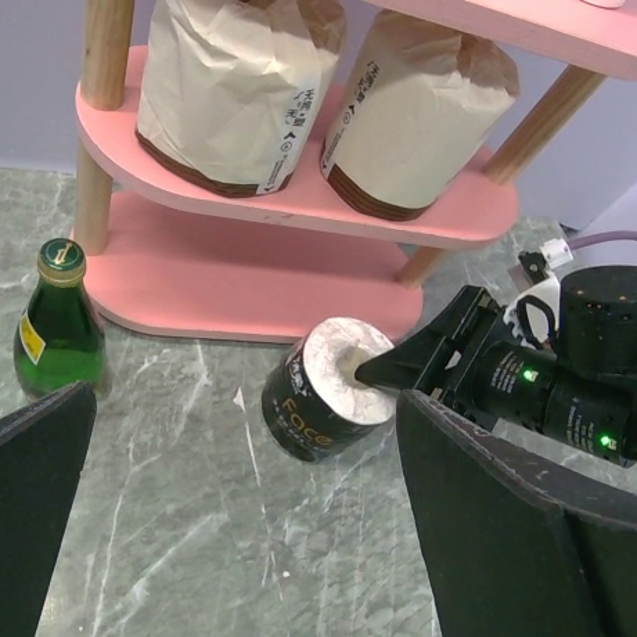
State whether the cream-beige paper towel roll at (x=240, y=72) appears left or right of the gripper.
left
What is the forward (approach-axis) distance from the jaw tips to the cream-beige paper towel roll at (x=240, y=72)?
22.1 centimeters
